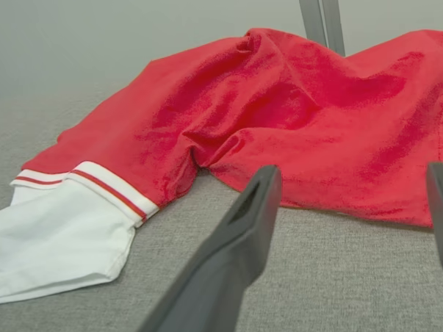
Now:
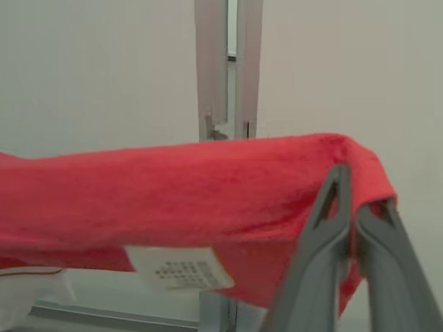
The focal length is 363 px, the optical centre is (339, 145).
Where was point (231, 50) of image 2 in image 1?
out of view
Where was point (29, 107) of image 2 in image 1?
out of view
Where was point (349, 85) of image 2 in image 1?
out of view
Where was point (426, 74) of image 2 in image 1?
out of view
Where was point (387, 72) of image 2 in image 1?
out of view
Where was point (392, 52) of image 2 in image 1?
out of view
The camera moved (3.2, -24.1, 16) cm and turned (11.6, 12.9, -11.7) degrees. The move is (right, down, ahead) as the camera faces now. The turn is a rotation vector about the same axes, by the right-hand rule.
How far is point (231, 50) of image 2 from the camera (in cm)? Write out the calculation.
Same point in image 1: out of view, so can't triangulate
Depth ≈ 47.2 cm
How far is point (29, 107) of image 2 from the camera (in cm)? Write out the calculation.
Same point in image 1: out of view, so can't triangulate
Depth ≈ 50.7 cm
